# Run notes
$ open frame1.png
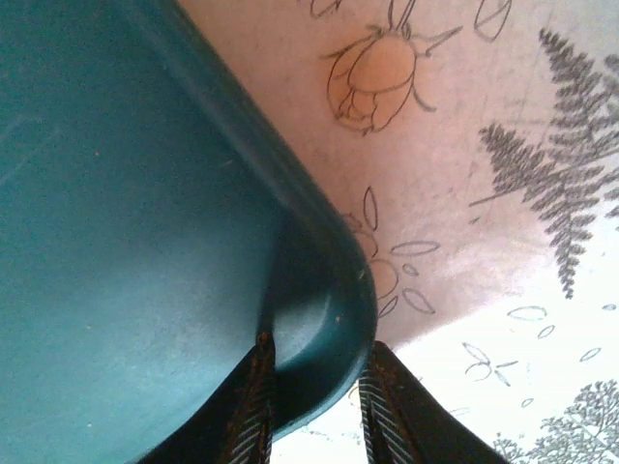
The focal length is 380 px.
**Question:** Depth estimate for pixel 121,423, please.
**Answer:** 11.0 cm

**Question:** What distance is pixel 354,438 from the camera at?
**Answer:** 11.3 cm

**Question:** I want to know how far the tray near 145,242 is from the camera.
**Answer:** 8.2 cm

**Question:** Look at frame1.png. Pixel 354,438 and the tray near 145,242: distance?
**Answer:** 8.3 cm

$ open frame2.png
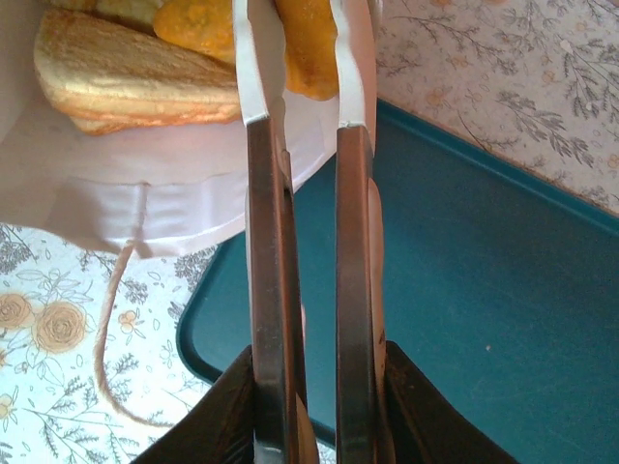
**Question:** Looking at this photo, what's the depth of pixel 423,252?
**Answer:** 31.3 cm

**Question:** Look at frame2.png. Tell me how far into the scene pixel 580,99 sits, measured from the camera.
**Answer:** 35.3 cm

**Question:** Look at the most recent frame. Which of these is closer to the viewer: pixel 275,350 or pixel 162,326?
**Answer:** pixel 275,350

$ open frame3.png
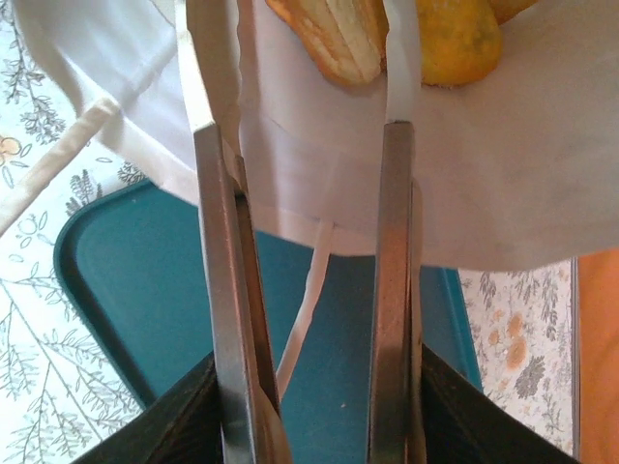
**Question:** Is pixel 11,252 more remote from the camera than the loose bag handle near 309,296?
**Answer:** no

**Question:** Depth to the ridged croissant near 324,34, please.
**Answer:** 17.9 cm

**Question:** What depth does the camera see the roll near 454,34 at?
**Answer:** 18.9 cm

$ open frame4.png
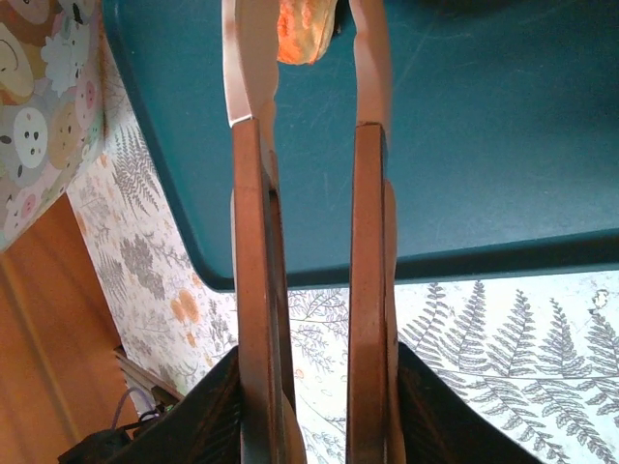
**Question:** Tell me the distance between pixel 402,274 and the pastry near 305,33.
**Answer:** 11.7 cm

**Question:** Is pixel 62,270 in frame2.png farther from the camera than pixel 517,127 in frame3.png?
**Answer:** yes

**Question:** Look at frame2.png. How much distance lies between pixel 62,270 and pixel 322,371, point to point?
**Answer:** 22.2 cm

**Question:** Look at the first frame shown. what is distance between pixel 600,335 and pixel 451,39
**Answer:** 8.4 cm

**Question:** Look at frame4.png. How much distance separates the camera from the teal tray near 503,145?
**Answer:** 13.8 cm

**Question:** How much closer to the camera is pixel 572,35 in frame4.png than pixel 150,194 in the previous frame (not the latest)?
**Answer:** 10.2 cm

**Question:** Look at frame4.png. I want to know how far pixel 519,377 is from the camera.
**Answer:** 16.7 cm

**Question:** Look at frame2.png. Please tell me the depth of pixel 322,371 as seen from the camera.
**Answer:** 29.3 cm

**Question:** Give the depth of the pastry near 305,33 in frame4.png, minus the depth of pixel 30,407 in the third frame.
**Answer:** -5.8 cm

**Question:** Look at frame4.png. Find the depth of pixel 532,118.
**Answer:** 12.8 cm

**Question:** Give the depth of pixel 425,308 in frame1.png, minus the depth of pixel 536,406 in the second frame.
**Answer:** -20.5 cm

